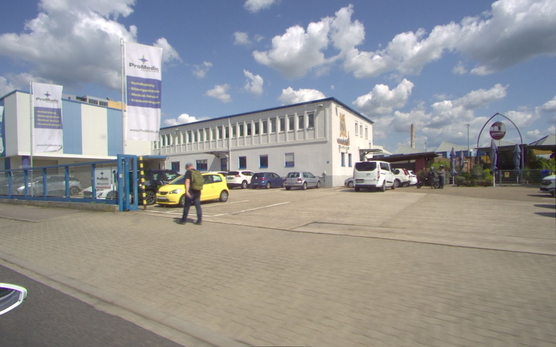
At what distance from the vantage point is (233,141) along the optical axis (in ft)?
105

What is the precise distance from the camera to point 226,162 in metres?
32.9

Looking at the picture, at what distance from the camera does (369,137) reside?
35912mm

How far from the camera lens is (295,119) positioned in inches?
1085

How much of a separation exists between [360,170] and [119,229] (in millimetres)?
15081

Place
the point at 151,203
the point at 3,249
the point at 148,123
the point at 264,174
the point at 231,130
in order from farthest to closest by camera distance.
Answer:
1. the point at 231,130
2. the point at 264,174
3. the point at 151,203
4. the point at 148,123
5. the point at 3,249

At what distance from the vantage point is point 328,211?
1026cm

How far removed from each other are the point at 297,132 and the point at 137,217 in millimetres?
19936

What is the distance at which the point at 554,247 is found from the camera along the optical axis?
504cm

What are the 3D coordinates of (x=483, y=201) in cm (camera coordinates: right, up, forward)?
(902, -98, 1249)

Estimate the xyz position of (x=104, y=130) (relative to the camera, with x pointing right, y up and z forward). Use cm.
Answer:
(-2278, 605, 3722)

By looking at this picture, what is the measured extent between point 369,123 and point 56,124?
3150 cm

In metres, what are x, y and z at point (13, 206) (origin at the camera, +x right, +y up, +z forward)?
(-13.45, -1.37, 14.45)

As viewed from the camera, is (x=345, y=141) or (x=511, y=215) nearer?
(x=511, y=215)

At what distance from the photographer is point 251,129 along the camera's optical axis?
100ft

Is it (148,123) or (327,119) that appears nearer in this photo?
(148,123)

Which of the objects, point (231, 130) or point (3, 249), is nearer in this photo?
point (3, 249)

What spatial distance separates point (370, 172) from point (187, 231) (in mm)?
14142

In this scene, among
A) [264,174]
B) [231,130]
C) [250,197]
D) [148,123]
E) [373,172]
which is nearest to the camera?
[148,123]

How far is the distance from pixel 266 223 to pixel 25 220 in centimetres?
924

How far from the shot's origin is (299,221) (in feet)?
27.0

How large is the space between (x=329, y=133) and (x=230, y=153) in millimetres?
12038

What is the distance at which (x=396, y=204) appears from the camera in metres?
12.1
